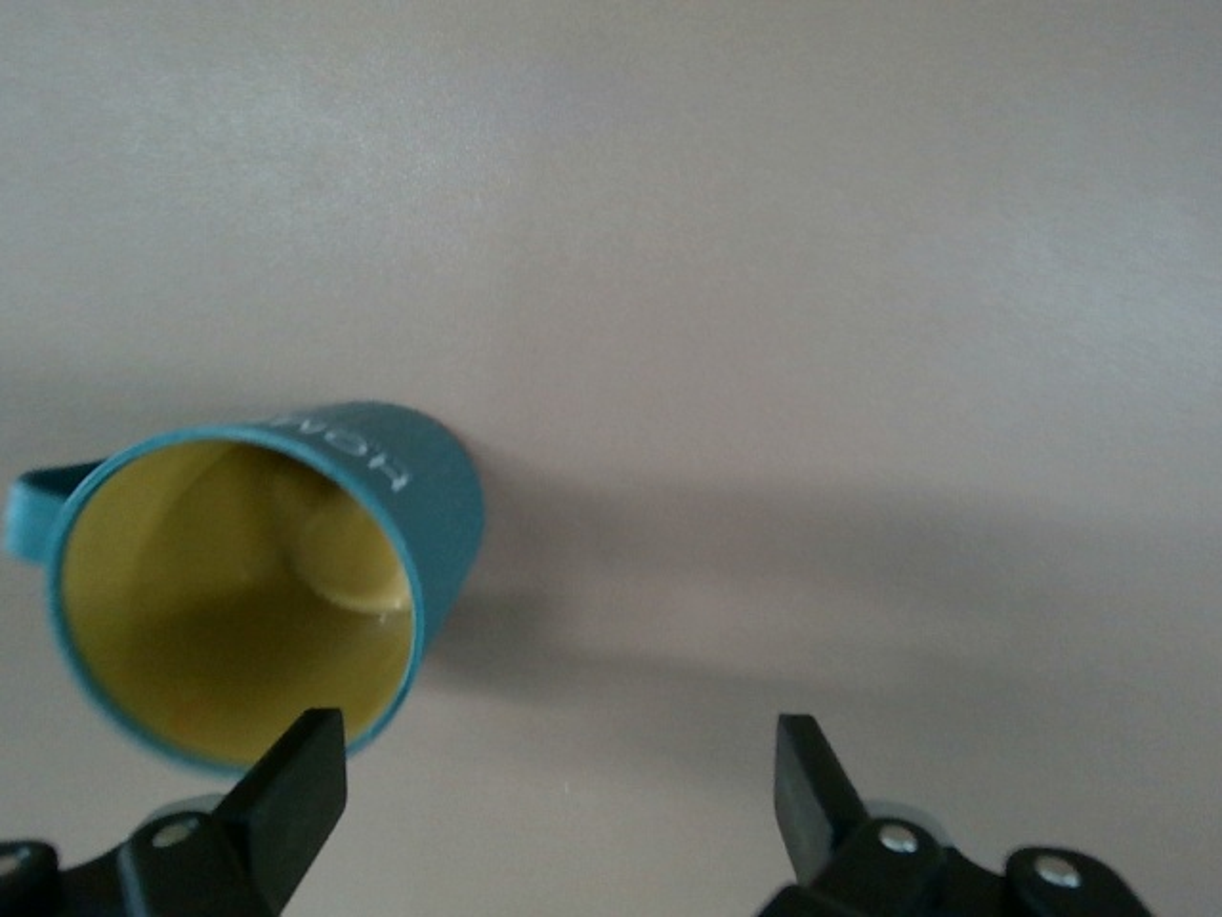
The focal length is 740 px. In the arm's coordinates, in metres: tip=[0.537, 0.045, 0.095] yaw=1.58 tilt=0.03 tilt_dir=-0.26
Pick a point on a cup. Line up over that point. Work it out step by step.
Cup: pixel (249, 574)
Where the gripper would land: (584, 591)
Offset right in the image ≈ -0.109 m
Offset up in the image ≈ 0.012 m
Image right, in the arm's axes = (cos(yaw), sin(yaw)) = (cos(1.58), sin(1.58)) = (-0.009, 1.000)
Image up, in the arm's axes = (-sin(yaw), cos(yaw)) = (-1.000, -0.009)
Move = offset right · image right + offset up · image up = -0.109 · (-0.009, 1.000) + 0.012 · (-1.000, -0.009) = (-0.011, -0.109) m
Target = tip + move = (0.537, 0.045) + (-0.011, -0.109) = (0.526, -0.064) m
Distance to move = √((-0.011)² + (-0.109)²) = 0.110 m
Lined up to begin with (within 0.02 m)? 0.110 ≥ 0.02, so no
